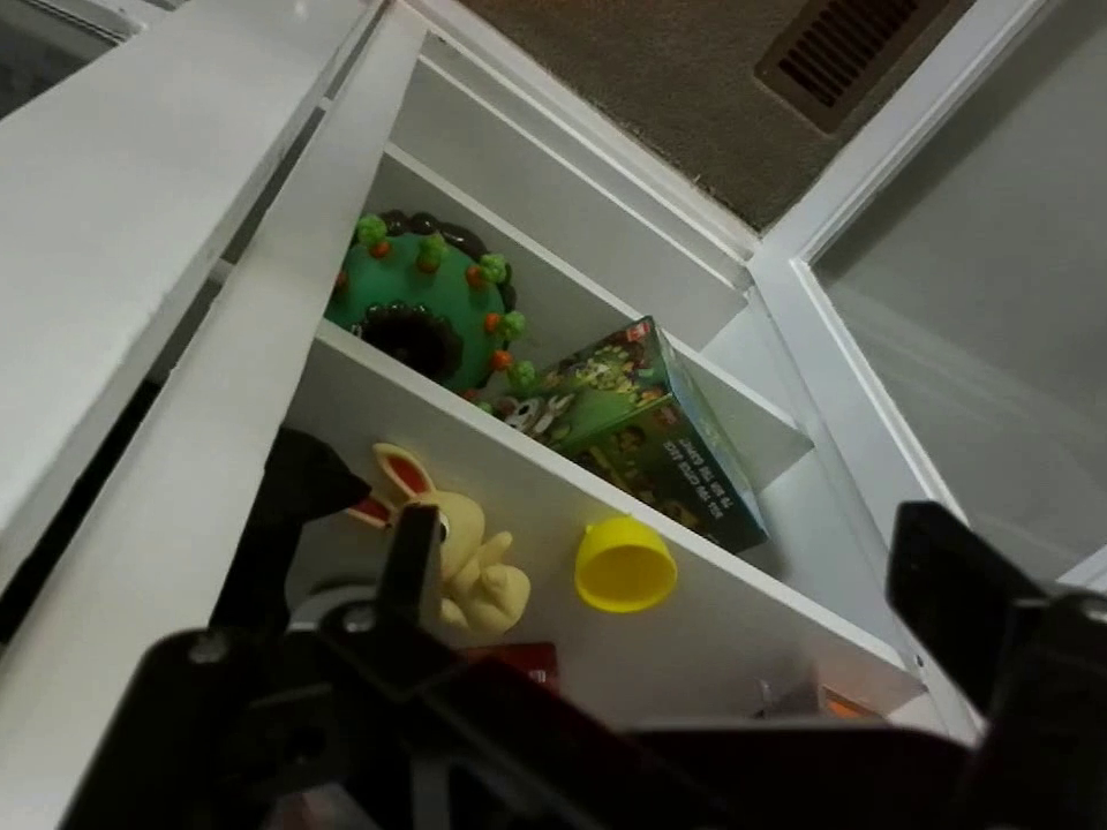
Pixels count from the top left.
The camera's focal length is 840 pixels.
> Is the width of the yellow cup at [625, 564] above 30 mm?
yes
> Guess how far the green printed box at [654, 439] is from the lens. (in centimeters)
It's about 68.0 cm away.
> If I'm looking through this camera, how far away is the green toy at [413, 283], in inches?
Roughly 26.4 in from the viewpoint.
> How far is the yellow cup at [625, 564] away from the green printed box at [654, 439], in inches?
They're about 7.8 in apart.
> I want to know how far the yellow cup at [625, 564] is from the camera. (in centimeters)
That's 50.2 cm.
